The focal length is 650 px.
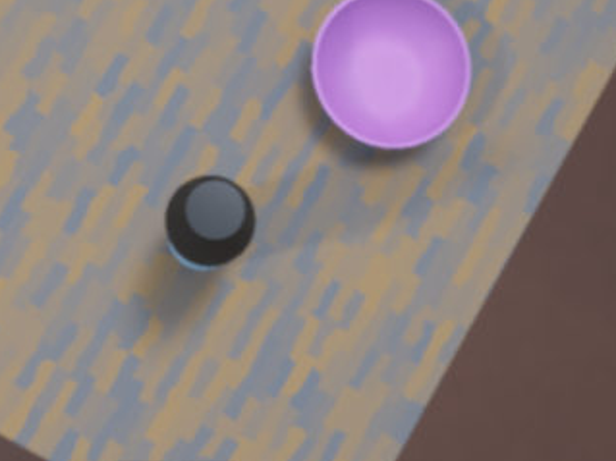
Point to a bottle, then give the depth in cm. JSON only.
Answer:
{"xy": [209, 220], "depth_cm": 32.7}

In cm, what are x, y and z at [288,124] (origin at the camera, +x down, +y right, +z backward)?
(-8.1, -1.6, -50.9)

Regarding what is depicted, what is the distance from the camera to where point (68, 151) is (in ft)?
1.556

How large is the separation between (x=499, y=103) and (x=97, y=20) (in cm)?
31.9

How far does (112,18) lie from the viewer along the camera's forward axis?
490 millimetres

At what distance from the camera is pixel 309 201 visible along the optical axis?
0.507 m

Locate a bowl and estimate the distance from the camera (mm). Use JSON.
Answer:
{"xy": [391, 66], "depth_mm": 525}

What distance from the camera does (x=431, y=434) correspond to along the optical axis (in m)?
1.467

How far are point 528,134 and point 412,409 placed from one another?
23.8cm

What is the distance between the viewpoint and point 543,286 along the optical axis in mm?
1550

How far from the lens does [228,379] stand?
1.583 feet

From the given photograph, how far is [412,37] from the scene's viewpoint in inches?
20.72

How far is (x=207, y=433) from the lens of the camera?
1.561 feet

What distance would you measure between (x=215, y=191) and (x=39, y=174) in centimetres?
20.7

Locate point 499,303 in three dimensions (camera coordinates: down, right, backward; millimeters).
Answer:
(169, 431, -1525)
